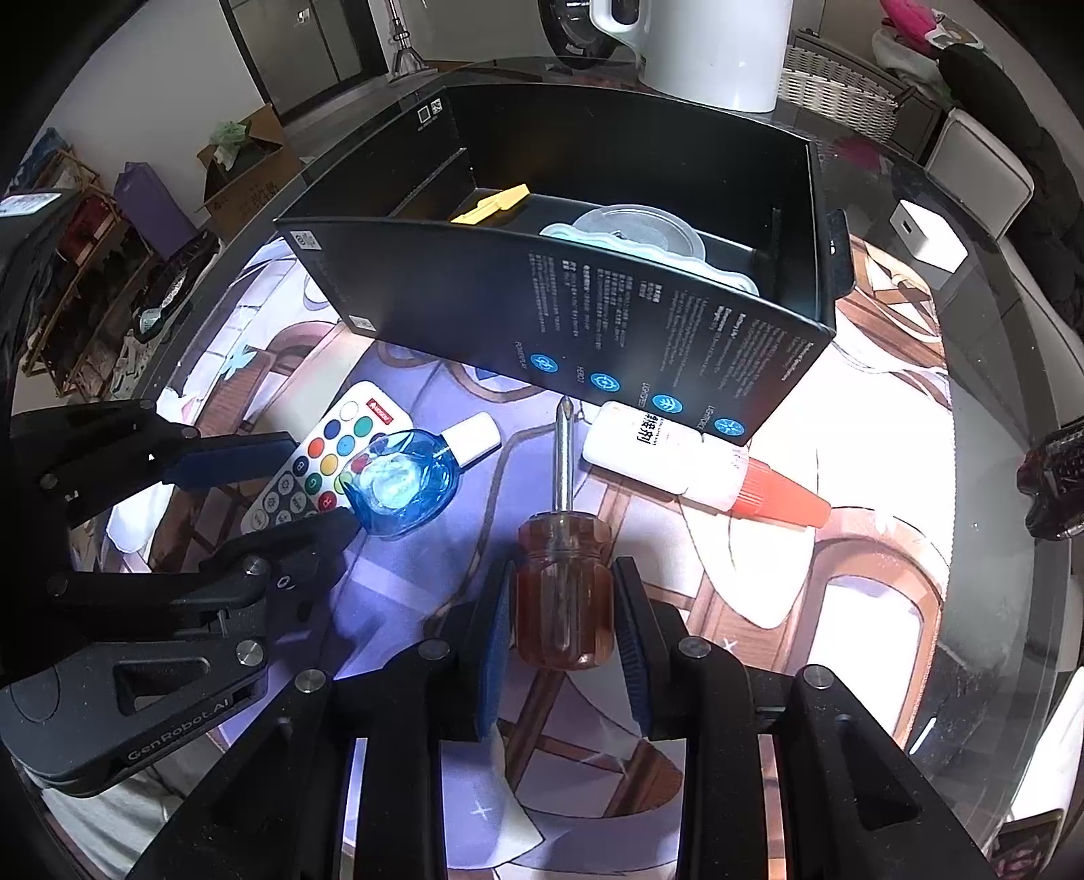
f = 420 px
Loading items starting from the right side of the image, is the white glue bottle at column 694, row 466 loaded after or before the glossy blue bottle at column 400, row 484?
before
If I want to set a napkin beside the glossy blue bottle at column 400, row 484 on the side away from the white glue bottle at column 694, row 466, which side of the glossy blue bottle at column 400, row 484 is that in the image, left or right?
left
